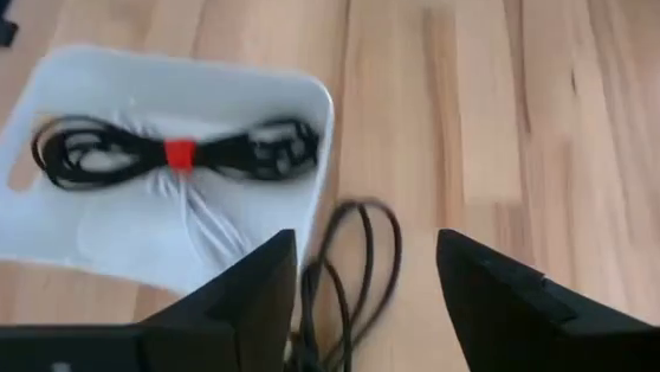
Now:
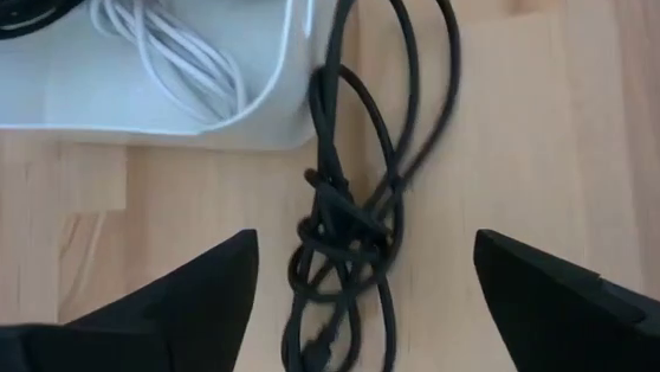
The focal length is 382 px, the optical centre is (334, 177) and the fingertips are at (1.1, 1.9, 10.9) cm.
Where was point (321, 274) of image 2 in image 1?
out of view
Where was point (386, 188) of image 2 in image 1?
[340, 349]
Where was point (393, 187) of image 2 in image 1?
[345, 349]
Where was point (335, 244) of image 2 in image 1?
out of view
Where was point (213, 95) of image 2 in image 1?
[222, 255]
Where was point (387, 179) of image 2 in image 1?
[342, 341]
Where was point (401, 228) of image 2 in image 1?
out of view
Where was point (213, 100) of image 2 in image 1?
[223, 258]
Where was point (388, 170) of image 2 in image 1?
[343, 334]
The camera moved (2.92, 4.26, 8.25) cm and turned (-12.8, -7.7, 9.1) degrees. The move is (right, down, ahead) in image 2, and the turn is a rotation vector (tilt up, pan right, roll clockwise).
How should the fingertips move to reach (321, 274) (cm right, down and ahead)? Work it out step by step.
In image 1: out of view, so can't triangulate
Depth ≈ 17.3 cm
Right of the camera = (x - centre x) * depth / focal length = (321 - 334) * 17.3 / 382 = -0.6 cm
Down from the camera = (y - centre y) * depth / focal length = (274 - 177) * 17.3 / 382 = 4.4 cm
Offset = (right, down, depth) - fingertips = (-0.6, 4.4, 17.3) - (1.1, 1.9, 10.9) = (-1.7, 2.5, 6.4) cm
Would closing now pinch that exact spot? no
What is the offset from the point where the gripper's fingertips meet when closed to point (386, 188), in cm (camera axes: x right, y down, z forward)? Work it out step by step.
In image 1: (340, 349)
Lens distortion: small
Without the rotation = (340, 349) rotated by (12.8, 7.7, -9.1) degrees = (409, 249)
Parallax in y = 249 - 188 = 61 px
Pixels from centre = 249 - 177 = 72 px
Depth = (focal length * move down - pixels from centre * move ahead) / parallax = (382 * 4.26 - 72 * 8.25) / 61 = (1627.32 - 594) / 61 = 1033.32 / 61 = 16.9 cm
Right of the camera = (x - centre x) * depth / focal length = (386 - 334) * 16.9 / 382 = 2.3 cm
Down from the camera = (y - centre y) * depth / focal length = (188 - 177) * 16.9 / 382 = 0.5 cm
Offset = (right, down, depth) - fingertips = (2.3, 0.5, 16.9) - (1.1, 1.9, 10.9) = (1.2, -1.4, 6.0) cm
Would closing now pinch that exact spot? no
